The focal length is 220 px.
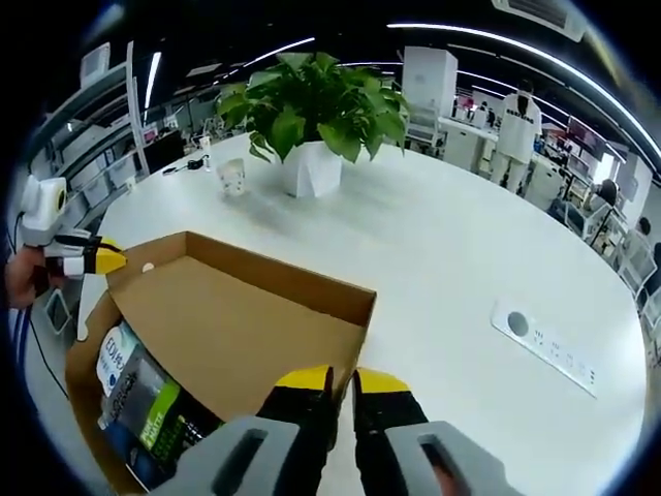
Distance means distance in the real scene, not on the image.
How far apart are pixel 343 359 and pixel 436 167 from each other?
0.700 meters

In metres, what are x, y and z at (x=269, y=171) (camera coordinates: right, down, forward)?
(-0.217, -0.286, 0.582)

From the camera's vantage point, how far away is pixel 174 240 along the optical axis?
25.5 centimetres

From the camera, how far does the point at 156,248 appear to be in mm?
228

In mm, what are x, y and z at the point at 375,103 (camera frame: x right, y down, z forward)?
(56, -272, 287)

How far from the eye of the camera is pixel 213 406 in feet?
0.318

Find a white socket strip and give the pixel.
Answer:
(542,341)

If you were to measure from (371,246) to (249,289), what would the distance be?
191mm

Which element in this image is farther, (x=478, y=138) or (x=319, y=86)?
(x=478, y=138)

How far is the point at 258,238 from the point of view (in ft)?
1.149

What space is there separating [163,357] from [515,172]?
2840 millimetres

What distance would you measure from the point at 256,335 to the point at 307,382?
0.335 ft

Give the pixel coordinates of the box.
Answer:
(77, 357)

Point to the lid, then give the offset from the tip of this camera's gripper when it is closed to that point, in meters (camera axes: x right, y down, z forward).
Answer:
(227, 331), offset (-0.110, 0.001, 0.037)

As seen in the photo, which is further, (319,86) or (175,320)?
(319,86)

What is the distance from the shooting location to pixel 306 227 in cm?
36.9

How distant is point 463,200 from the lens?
470 millimetres

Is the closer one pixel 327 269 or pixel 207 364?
pixel 207 364

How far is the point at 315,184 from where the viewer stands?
42.3 cm

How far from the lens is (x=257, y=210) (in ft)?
1.364
